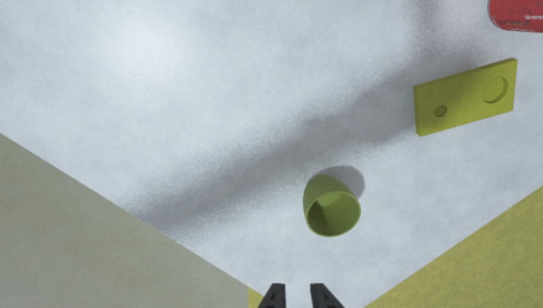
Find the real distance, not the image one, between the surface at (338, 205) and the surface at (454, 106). Roughly 152 millimetres.
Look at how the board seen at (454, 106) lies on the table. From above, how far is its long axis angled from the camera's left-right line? Roughly 16 degrees.
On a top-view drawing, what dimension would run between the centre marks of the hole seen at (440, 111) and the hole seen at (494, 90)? Roughly 54 millimetres.
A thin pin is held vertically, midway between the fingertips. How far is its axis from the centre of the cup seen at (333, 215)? Roughly 79 millimetres.
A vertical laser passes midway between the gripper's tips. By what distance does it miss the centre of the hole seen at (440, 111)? Roughly 171 millimetres.
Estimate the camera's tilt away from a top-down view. Roughly 26 degrees.
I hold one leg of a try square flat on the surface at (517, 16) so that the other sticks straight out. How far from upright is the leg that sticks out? Roughly 90 degrees.
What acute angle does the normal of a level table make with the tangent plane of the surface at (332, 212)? Roughly 14 degrees.
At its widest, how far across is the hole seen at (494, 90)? Roughly 26 millimetres.
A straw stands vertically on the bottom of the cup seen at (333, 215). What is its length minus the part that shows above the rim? Roughly 42 millimetres.
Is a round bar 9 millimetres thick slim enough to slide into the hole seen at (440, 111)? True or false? True.
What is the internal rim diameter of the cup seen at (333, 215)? Roughly 51 millimetres.
